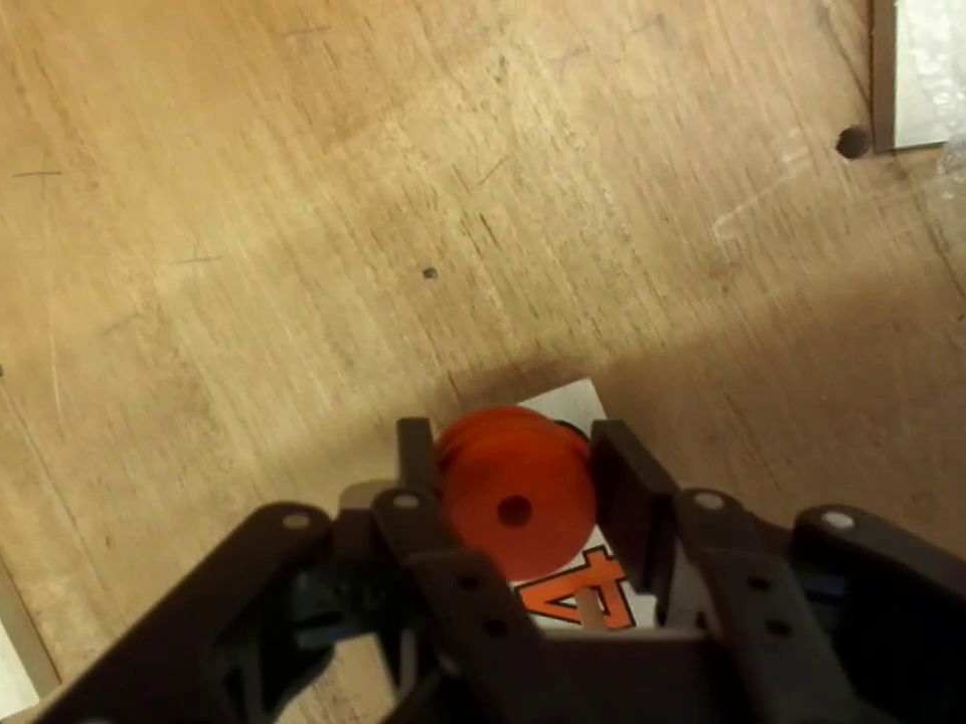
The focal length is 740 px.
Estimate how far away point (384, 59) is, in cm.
24.5
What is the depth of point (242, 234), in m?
0.259
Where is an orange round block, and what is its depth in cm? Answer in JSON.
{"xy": [513, 456], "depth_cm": 15.8}
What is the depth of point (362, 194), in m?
0.250
